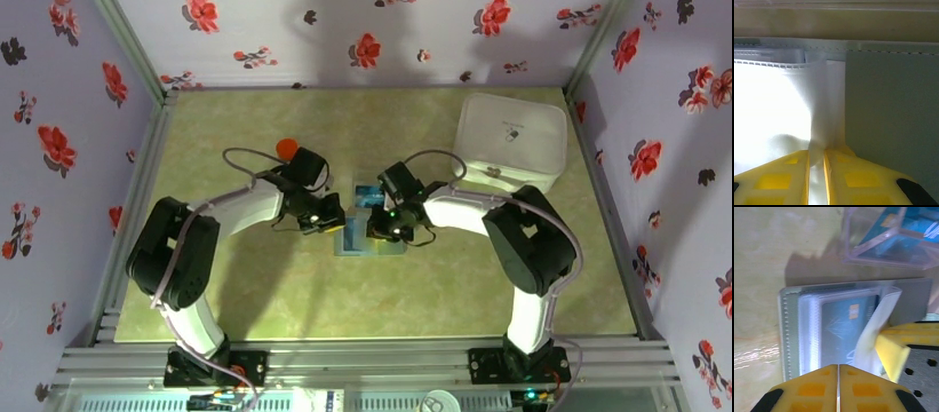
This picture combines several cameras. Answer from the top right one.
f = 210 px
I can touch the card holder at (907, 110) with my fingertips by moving 1.2 inches to the right, 1.3 inches up and 0.4 inches back.
